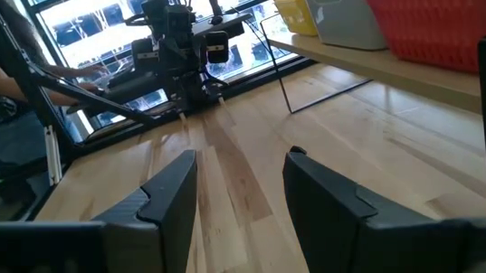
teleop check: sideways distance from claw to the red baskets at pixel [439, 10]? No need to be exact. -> right by 123 mm
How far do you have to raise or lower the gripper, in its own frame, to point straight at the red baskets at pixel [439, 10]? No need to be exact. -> up by 51 mm
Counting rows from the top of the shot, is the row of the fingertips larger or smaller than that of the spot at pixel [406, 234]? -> smaller
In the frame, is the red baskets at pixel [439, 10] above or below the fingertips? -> above
